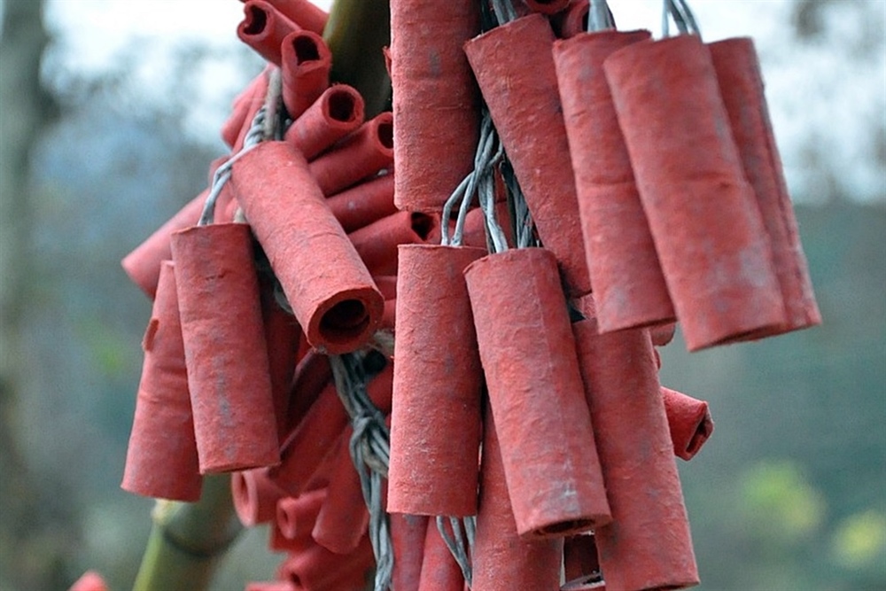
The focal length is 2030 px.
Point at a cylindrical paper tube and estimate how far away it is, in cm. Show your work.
Location: (694, 191)
Opposite edges: (648, 42), (739, 338)
Size in pixels = sqrt((739 - 648)^2 + (338 - 42)^2) = 310 px
Physical size ≈ 5.3 cm
Depth = focal length * physical size / size in pixels = 2030 * 5.3 / 310 = 34.7 cm
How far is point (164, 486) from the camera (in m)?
0.519
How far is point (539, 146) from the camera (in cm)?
39.7
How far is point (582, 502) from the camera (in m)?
0.371
